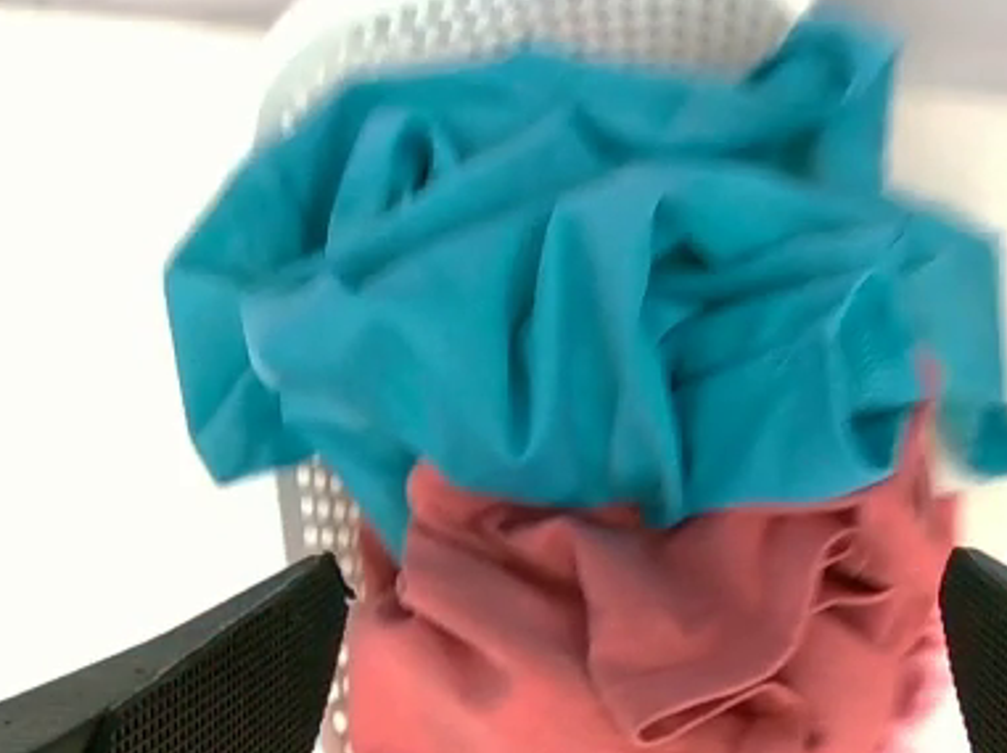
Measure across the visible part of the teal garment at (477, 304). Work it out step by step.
Physical size ~ 29.0 cm
Endpoints: (176, 350), (979, 230)
Apparent size = sqrt((979 - 176)**2 + (350 - 230)**2) = 812 px
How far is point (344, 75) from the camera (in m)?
0.436
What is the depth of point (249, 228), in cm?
38.0
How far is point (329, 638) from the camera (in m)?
0.143
